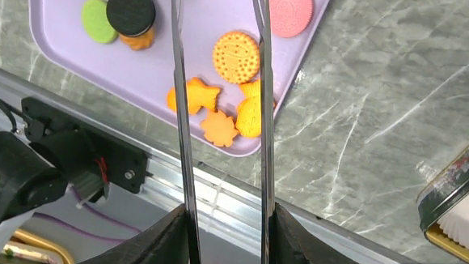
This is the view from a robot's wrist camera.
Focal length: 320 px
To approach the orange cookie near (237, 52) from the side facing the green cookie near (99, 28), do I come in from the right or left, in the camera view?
left
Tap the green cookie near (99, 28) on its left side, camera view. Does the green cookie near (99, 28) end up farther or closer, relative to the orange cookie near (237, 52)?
closer
